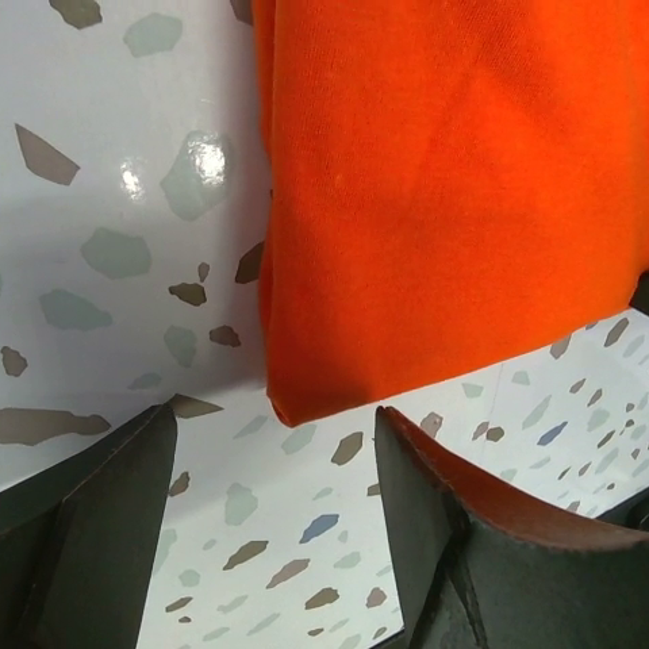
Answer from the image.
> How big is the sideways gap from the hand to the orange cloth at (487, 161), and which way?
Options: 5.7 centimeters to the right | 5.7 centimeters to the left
5.7 centimeters to the right
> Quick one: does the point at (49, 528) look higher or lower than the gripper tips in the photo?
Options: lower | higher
lower
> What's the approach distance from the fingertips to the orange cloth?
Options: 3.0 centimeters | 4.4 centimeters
4.4 centimeters
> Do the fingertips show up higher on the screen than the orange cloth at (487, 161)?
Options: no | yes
no
